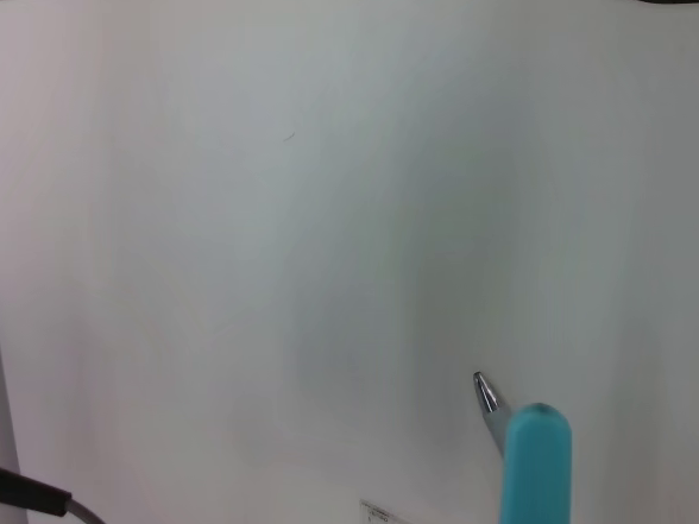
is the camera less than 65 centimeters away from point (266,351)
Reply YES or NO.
YES.
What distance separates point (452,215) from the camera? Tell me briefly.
Relative to the camera, point (452,215) sits at a depth of 29.7 centimeters.
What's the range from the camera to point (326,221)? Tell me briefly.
Point (326,221) appears at a camera distance of 33.5 centimeters.
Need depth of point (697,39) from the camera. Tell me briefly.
Point (697,39) lies at roughly 23.1 centimeters from the camera.
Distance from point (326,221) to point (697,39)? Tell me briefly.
The segment joining point (697,39) and point (326,221) has a length of 16.7 centimeters.
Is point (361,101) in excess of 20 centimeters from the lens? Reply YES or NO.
YES.
